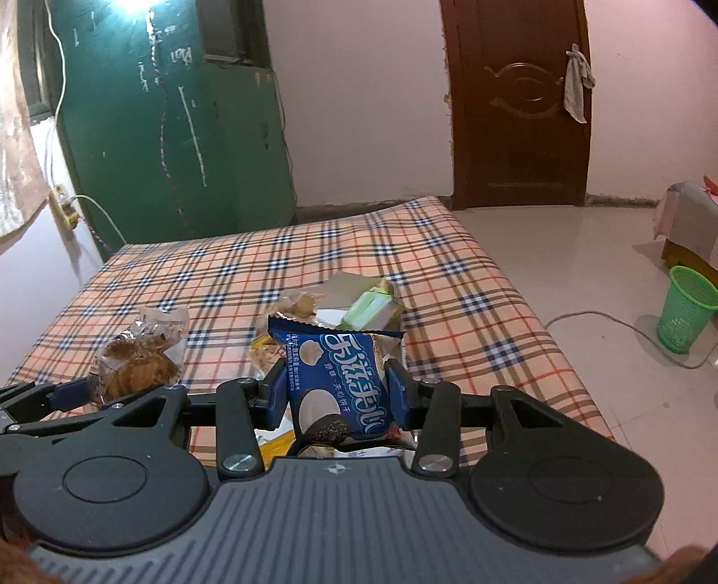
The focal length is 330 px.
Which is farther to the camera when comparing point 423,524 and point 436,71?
point 436,71

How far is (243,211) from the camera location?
3.227 ft

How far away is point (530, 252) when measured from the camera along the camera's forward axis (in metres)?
1.324

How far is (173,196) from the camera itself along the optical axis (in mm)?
877

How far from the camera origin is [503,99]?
4.560ft

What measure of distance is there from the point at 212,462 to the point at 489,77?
1.848m

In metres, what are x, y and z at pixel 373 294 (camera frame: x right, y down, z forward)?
(0.038, 0.012, 0.376)

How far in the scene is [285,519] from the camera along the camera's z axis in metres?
0.043

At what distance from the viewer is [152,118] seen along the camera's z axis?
755mm

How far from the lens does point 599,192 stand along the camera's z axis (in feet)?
5.300

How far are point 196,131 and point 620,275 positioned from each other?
5.617ft

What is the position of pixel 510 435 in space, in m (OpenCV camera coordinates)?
(0.038, 0.034, 0.062)

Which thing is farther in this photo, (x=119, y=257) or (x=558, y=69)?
(x=558, y=69)

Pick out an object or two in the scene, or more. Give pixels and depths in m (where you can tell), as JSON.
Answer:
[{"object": "blue sandwich-biscuit packet", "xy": [337, 382], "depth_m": 0.123}, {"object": "biscuit packet", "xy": [139, 355], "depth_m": 0.171}, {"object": "green mesh bin", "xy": [685, 321]}]

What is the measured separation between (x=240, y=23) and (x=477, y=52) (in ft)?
3.733

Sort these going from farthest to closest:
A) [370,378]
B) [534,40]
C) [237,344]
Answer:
[534,40] > [237,344] > [370,378]

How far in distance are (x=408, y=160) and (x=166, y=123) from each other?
1.212 metres

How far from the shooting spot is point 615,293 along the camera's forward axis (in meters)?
1.006
